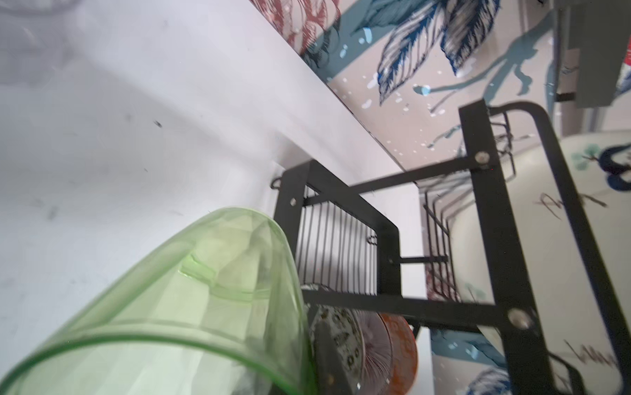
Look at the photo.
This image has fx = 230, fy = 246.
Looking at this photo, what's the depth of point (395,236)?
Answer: 0.474 m
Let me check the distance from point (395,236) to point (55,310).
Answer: 0.464 m
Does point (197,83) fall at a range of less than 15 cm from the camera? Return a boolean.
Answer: false
